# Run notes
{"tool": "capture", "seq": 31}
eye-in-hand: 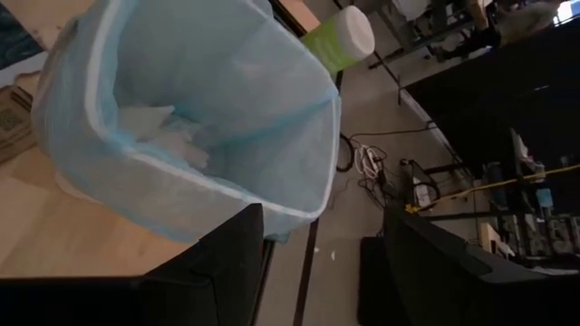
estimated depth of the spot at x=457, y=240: 73 mm.
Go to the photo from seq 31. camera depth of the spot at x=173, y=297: 43 mm.
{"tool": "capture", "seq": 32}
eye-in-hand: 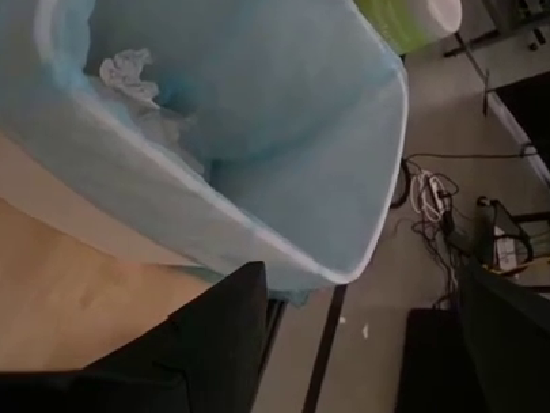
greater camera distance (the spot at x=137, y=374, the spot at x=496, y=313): The spot at x=496, y=313.
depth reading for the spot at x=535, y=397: 68 mm.
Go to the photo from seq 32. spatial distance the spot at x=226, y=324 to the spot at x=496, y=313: 50 mm.
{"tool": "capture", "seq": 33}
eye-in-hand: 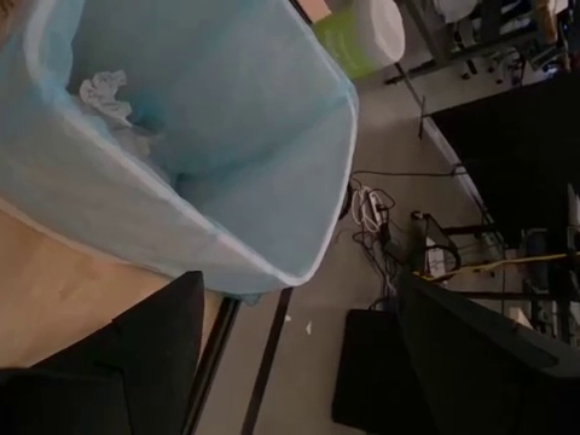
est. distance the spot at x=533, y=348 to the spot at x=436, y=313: 21 mm.
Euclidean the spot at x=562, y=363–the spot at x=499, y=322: 15 mm.
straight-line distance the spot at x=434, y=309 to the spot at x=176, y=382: 57 mm.
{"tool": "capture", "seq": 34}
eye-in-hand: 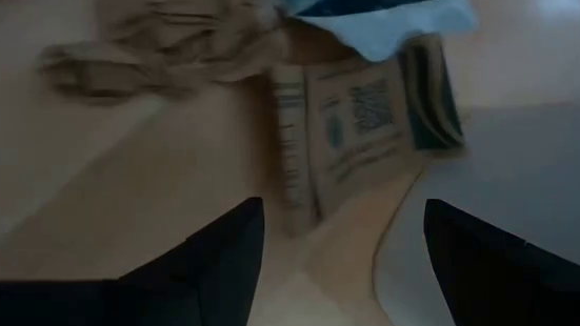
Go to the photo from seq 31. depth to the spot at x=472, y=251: 67 mm.
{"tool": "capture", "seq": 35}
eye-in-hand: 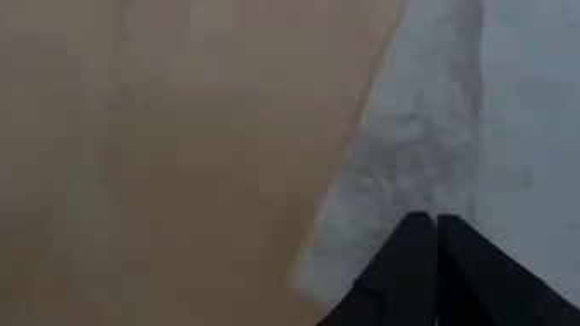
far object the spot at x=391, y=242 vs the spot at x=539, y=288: The spot at x=391, y=242.
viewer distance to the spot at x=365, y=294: 73 mm.
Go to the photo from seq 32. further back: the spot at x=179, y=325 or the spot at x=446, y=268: The spot at x=446, y=268.
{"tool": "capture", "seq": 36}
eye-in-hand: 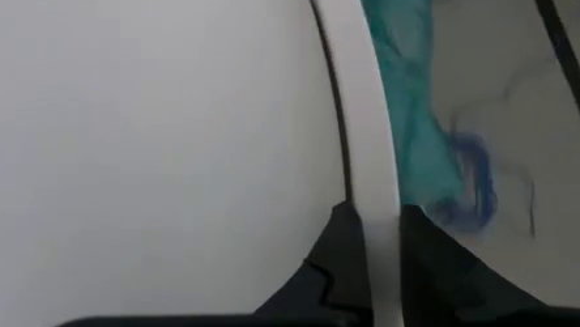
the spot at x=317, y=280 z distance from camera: 67 mm.
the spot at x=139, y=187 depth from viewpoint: 122 mm.
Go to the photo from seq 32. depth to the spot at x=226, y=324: 76 mm.
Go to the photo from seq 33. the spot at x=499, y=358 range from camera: 67 mm.
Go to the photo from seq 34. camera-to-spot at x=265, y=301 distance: 175 mm.
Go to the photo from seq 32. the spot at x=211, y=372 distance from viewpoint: 68 mm.
